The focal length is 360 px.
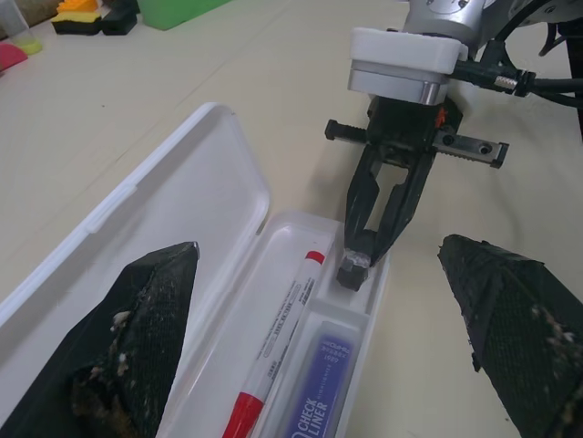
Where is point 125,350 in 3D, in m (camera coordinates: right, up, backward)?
(-0.028, -0.022, -0.060)

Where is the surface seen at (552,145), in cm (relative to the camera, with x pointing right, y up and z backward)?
(23.2, 6.7, -31.6)

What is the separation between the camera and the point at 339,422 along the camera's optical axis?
0.586ft

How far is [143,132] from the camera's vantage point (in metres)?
0.36

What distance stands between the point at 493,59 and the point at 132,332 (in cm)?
19.7

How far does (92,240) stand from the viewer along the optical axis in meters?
0.14

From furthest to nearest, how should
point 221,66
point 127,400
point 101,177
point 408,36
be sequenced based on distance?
point 221,66 > point 101,177 > point 408,36 > point 127,400

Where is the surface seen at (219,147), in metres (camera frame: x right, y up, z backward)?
(-0.042, 0.042, -0.207)

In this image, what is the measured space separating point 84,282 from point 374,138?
163 mm

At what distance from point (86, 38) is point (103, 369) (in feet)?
2.08

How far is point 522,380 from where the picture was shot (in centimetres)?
6.8

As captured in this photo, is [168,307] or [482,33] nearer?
[168,307]

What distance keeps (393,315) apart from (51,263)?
0.18 m

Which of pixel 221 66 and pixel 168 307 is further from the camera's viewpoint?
pixel 221 66

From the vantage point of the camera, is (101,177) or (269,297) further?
(101,177)

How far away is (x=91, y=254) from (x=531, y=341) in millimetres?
144

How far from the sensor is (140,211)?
160 mm

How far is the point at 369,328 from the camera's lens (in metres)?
0.21

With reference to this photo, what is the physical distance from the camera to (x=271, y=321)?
0.22 metres

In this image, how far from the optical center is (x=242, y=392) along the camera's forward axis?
19.0 cm

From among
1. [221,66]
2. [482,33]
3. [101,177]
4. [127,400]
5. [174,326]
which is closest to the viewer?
[127,400]

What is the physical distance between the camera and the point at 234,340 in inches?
8.29

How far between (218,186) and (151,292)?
0.15m
